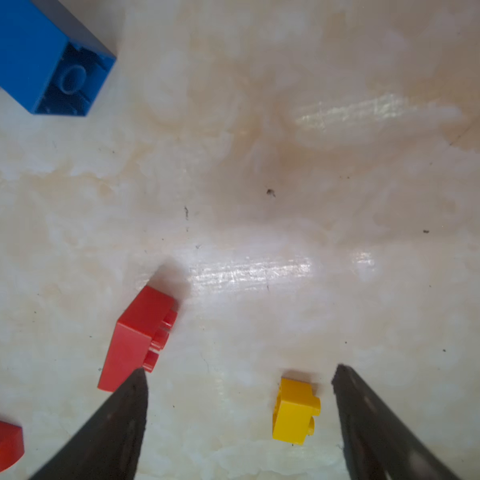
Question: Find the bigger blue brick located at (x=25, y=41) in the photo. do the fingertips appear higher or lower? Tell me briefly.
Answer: In the photo, the fingertips appear lower than the bigger blue brick located at (x=25, y=41).

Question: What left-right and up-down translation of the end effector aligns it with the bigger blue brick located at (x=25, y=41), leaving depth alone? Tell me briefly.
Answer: Roughly 7.6 centimetres to the left and 10.1 centimetres up.

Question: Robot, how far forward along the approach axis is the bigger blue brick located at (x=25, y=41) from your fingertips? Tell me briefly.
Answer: Something like 5.5 centimetres.

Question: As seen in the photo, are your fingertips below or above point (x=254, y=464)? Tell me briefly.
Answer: The fingertips appear above point (x=254, y=464) in the photo.

